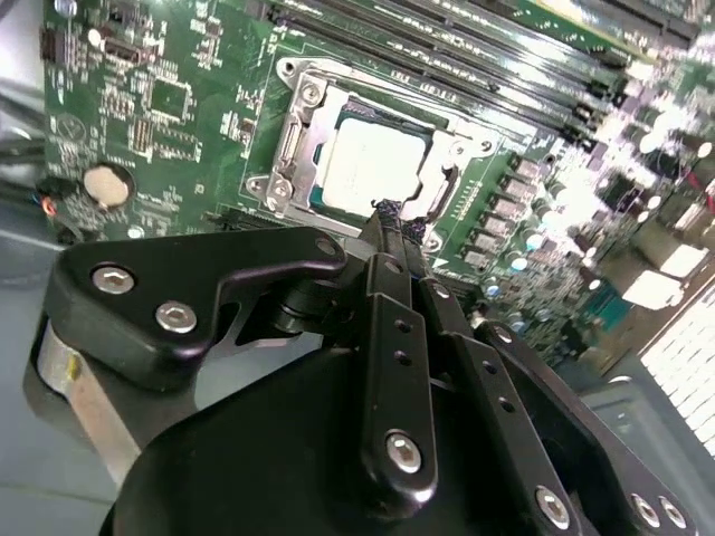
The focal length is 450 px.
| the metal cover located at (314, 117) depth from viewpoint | 18.9 cm. |
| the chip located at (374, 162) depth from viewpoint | 19.8 cm. |
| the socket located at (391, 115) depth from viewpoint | 19.1 cm. |
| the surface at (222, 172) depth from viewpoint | 21.0 cm. |
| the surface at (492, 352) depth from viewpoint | 10.0 cm. |
